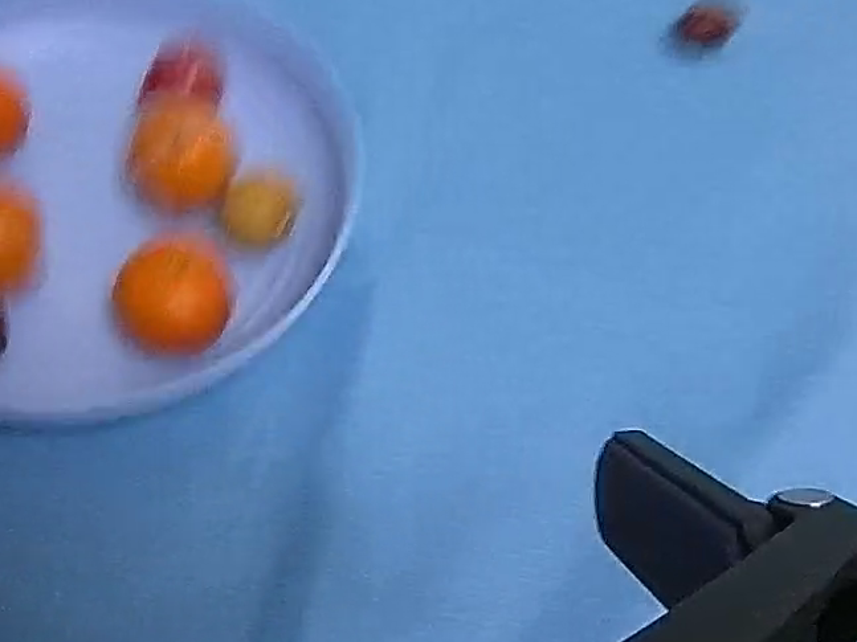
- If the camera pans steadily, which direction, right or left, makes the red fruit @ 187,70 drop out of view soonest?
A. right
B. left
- A
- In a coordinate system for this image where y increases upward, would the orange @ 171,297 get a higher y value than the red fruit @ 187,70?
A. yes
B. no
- B
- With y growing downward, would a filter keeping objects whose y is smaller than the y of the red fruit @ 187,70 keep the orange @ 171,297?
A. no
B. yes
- A
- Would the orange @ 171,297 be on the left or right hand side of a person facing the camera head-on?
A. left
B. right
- B
